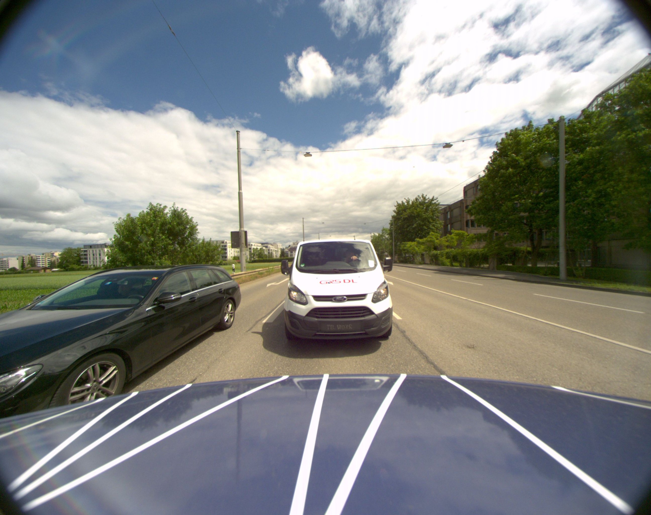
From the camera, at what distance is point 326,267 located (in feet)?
18.4

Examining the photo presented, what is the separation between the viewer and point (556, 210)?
1544cm

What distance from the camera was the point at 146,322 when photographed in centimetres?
298

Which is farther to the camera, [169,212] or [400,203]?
[400,203]

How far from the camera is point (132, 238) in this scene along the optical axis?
755 centimetres

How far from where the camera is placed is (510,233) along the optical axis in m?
23.0

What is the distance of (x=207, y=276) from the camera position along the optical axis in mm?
4937

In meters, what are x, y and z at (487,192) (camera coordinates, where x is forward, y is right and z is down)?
(24.01, 16.88, -7.02)

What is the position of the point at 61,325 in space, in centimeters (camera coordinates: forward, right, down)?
(275, -319, 78)

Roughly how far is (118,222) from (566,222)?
2377cm

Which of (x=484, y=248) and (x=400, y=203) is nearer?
(x=484, y=248)

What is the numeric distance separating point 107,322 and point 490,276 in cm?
2008

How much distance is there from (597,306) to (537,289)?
3926mm

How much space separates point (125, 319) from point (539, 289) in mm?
15109

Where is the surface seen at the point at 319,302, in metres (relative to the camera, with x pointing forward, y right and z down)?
(3.51, -0.11, 0.64)

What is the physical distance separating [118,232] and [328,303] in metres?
9.04

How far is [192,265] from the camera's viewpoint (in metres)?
10.8

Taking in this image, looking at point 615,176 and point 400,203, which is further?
point 400,203

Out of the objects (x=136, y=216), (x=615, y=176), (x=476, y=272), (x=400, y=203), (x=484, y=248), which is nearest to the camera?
(x=136, y=216)

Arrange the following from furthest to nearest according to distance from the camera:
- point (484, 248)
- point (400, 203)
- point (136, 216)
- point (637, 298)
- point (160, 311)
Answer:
point (400, 203)
point (484, 248)
point (637, 298)
point (136, 216)
point (160, 311)

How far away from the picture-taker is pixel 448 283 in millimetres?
13570

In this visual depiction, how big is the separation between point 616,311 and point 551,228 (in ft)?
50.0

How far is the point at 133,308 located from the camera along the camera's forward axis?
393 cm
